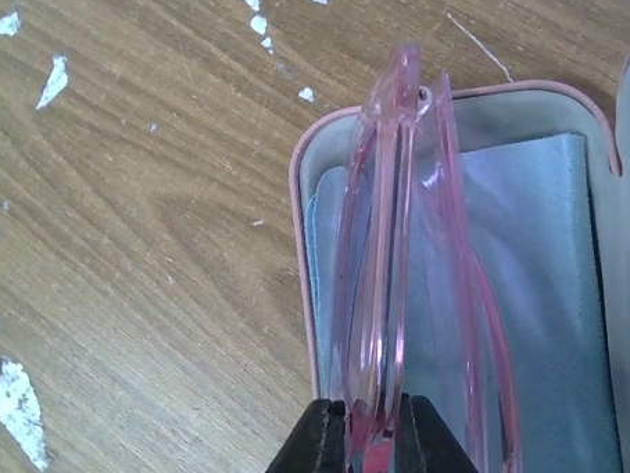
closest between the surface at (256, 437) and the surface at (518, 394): The surface at (518, 394).
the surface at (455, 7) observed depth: 131 millimetres.
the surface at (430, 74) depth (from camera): 130 millimetres.
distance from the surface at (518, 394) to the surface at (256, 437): 63 millimetres.
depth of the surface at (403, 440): 78 millimetres.
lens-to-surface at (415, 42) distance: 132 millimetres.
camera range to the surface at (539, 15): 126 millimetres.
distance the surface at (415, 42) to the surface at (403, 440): 95 millimetres.
